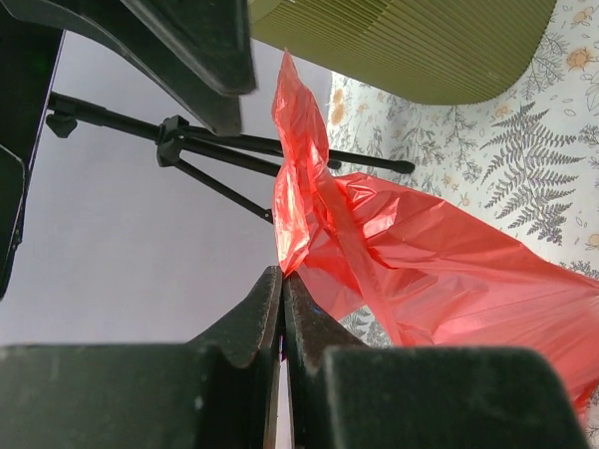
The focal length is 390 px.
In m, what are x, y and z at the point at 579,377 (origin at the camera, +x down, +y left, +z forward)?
(0.123, -0.225, 0.316)

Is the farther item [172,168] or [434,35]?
[172,168]

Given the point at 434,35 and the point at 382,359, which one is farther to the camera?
the point at 434,35

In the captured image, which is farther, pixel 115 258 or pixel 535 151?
pixel 115 258

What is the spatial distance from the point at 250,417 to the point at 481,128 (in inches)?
19.13

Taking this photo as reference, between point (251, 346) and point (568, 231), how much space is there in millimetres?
387

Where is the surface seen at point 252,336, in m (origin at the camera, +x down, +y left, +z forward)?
(0.024, 0.010, 0.081)

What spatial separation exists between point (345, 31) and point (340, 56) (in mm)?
55

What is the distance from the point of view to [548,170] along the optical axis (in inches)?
15.37

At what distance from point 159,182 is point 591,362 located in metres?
0.561

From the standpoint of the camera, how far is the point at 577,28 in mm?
397

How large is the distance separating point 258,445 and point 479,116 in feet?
1.615

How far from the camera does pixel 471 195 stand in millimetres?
457

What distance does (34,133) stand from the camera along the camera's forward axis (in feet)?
1.125

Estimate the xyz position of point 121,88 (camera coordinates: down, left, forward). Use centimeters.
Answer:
(-20.7, 27.1, 58.4)

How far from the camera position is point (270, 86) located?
2.400 ft

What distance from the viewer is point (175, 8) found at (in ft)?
0.413

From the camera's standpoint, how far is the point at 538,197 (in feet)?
1.290

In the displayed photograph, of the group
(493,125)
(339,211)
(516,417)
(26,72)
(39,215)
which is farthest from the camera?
(39,215)

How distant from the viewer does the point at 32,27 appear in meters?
0.351

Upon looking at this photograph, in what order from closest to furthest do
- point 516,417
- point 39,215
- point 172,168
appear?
point 516,417
point 39,215
point 172,168

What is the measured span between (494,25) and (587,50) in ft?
0.296

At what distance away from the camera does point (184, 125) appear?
0.446 meters
